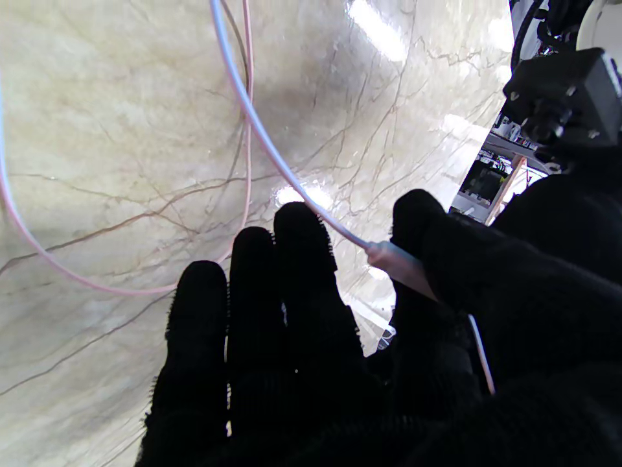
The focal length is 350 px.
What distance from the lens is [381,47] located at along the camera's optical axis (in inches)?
10.60

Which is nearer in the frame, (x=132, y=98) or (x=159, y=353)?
(x=132, y=98)

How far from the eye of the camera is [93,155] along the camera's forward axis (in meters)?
0.150

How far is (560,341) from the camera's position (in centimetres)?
5.7

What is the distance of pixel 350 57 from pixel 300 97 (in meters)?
0.053

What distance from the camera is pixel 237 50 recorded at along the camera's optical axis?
177mm

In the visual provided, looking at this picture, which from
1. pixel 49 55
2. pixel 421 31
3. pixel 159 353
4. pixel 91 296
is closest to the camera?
pixel 49 55

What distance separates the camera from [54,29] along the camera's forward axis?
4.79 inches

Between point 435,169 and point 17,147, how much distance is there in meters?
0.505

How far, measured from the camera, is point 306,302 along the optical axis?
10.6 cm

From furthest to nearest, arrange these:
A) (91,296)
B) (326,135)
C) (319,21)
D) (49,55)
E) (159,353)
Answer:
(326,135) > (159,353) > (319,21) > (91,296) > (49,55)

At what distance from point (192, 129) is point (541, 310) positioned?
0.168 m

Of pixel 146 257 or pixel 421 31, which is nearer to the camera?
pixel 146 257

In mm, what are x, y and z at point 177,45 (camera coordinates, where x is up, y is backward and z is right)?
(79, -154, -56)

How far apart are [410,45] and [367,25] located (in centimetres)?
7.7

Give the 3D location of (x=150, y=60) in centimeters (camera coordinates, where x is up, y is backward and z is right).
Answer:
(7.0, -14.9, -6.5)

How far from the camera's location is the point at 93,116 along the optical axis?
0.471 ft

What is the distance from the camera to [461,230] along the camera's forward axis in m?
0.082

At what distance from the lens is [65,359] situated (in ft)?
0.621

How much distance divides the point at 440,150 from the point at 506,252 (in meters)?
0.482

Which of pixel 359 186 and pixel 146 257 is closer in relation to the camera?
pixel 146 257

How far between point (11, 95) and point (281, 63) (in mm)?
124

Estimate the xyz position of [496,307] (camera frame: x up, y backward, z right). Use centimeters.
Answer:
(-1.5, -6.7, 3.7)
